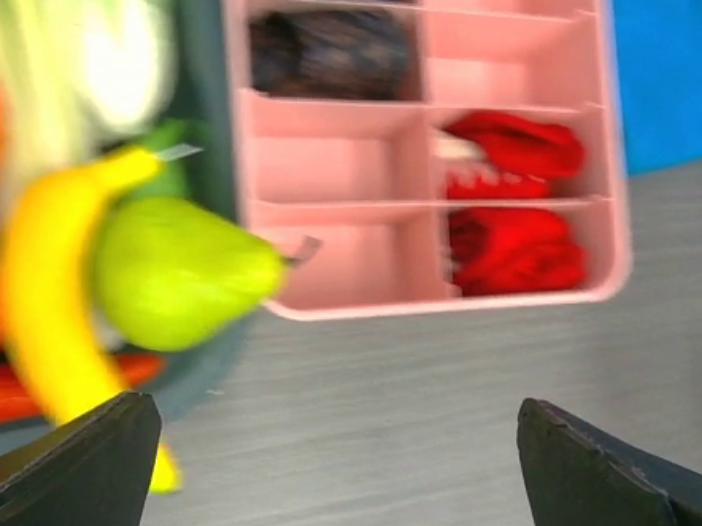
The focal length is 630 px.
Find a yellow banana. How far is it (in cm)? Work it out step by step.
Position in the image: (53, 348)
Edge pixels: (45, 410), (87, 164)
Apparent size = sqrt((87 - 45)^2 + (410 - 164)^2) = 250 px
Actual size: about 10.9 cm
Depth = focal length * actual size / apparent size = 630 * 10.9 / 250 = 27.5 cm
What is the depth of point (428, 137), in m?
0.375
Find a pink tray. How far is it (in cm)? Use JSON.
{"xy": [509, 26], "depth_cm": 40.3}
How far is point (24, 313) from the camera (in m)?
0.259
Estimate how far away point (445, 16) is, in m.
0.385
